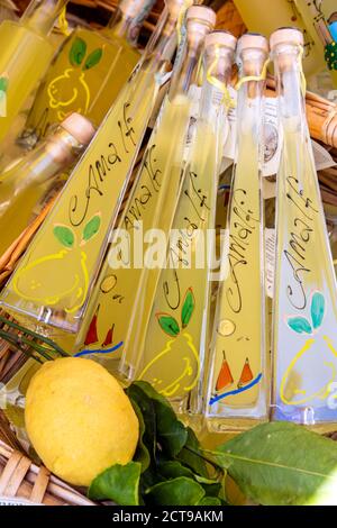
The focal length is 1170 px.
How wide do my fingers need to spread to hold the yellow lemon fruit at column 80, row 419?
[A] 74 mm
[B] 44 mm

[A]

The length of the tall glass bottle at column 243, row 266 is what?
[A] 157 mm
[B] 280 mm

[B]

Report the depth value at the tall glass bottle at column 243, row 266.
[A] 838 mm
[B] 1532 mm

[A]

